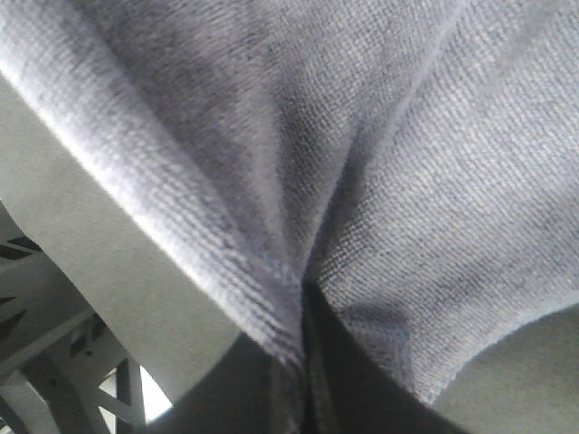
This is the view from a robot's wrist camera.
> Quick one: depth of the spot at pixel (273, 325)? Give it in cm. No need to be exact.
9 centimetres
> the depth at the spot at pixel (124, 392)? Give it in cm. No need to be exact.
46 centimetres
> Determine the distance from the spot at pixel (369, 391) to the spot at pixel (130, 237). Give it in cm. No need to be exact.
18 centimetres
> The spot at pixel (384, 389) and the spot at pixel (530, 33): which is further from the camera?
The spot at pixel (530, 33)
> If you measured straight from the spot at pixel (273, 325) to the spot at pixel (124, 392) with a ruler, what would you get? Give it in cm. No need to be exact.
43 centimetres
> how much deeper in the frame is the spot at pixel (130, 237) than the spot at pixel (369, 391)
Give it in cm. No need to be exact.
16 centimetres
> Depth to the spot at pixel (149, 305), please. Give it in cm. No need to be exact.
24 centimetres
